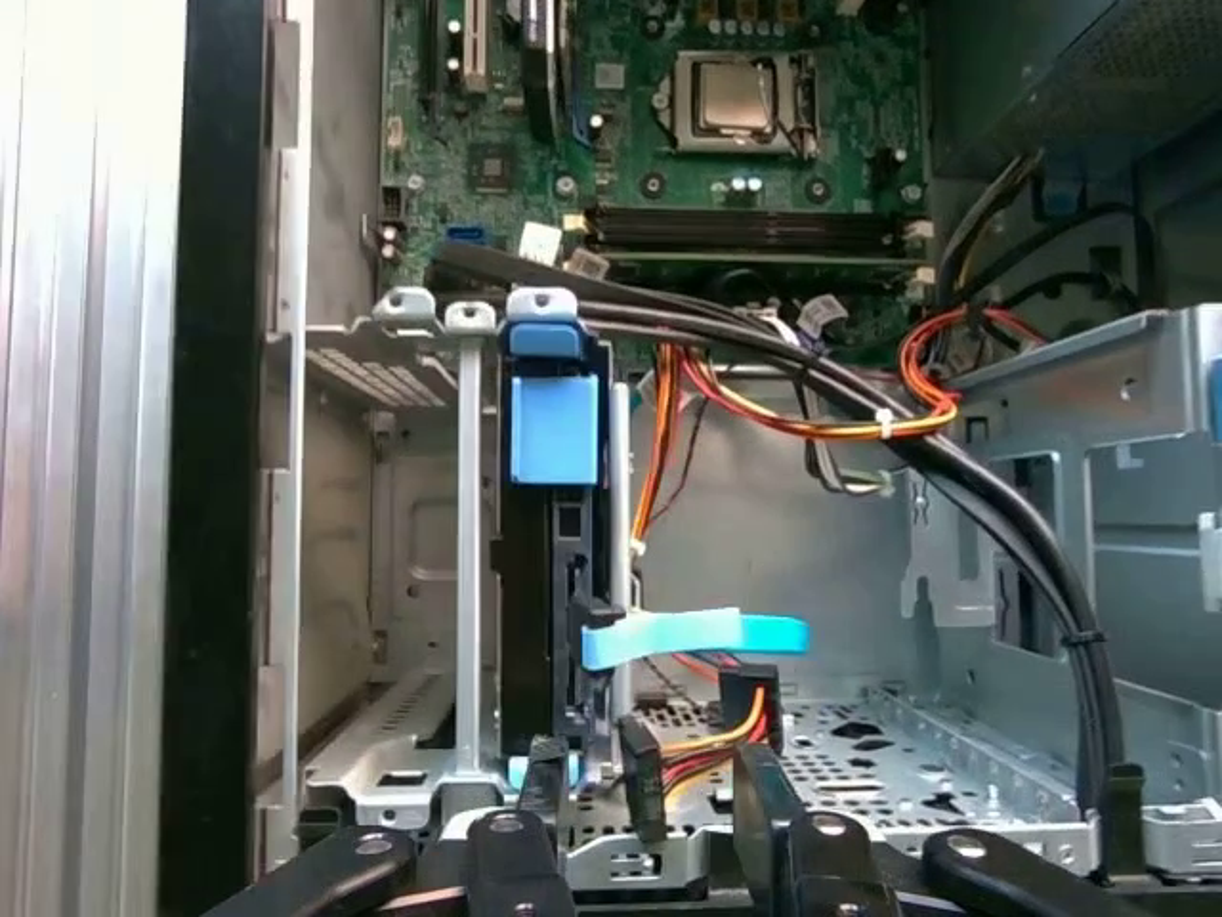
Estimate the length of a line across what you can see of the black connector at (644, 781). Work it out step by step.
Actual span: about 2.7 cm
Edges: (636, 718), (652, 841)
Span in pixels = sqrt((652 - 636)^2 + (841 - 718)^2) = 124 px
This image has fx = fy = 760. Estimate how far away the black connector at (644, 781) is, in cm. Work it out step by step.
Distance = focal length * actual span / span in pixels = 760 * 2.7 / 124 = 16.5 cm
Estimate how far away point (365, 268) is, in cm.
31.3
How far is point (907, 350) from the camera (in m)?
0.31
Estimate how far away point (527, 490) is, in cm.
18.9
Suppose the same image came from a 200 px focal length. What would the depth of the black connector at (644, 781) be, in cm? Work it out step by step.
Distance = focal length * actual span / span in pixels = 200 * 2.7 / 124 = 4.4 cm
